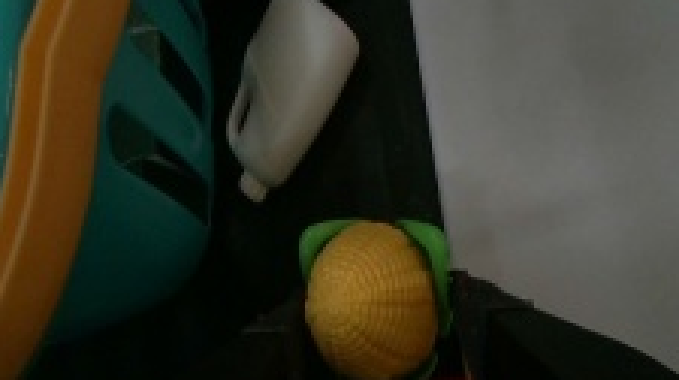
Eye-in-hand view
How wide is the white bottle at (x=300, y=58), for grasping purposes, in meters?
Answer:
approx. 0.040 meters
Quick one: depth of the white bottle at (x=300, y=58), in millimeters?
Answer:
approx. 192 millimeters
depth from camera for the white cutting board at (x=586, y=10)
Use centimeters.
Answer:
approx. 18.6 centimeters
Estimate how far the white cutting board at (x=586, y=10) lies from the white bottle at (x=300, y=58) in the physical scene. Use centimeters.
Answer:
approx. 11.5 centimeters
